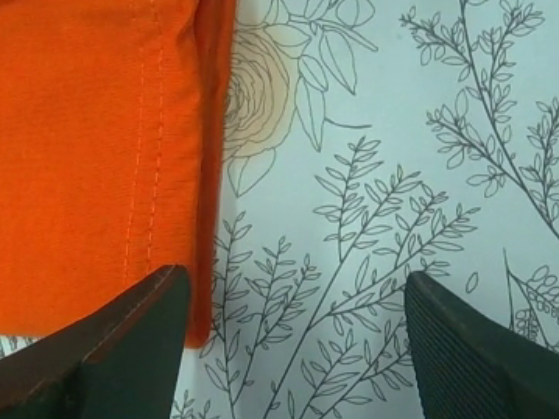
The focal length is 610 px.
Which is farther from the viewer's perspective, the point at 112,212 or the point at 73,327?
the point at 112,212

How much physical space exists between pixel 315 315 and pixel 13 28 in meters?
0.112

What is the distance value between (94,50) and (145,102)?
0.77 inches

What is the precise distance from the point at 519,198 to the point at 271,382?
0.082 m

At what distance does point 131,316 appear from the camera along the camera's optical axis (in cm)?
10.8

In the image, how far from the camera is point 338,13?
15.9 cm

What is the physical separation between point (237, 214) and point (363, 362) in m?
0.052

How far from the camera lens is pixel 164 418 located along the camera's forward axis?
0.128m

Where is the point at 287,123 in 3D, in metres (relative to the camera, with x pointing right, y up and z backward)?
(0.002, 0.023, -0.162)

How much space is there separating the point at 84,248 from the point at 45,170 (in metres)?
0.024

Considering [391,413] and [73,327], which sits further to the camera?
[391,413]

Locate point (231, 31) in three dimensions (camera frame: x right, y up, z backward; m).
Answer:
(-0.013, 0.047, -0.161)

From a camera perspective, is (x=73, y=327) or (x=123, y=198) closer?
(x=73, y=327)

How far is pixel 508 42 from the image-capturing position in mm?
154

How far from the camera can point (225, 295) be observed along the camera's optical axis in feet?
0.546

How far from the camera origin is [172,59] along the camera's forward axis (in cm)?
15.7

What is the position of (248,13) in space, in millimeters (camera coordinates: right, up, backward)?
(-8, 52, -162)

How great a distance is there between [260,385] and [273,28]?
0.314 ft

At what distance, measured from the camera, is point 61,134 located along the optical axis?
0.542ft

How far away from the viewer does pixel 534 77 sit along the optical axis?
15.3cm

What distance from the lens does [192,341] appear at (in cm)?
16.7
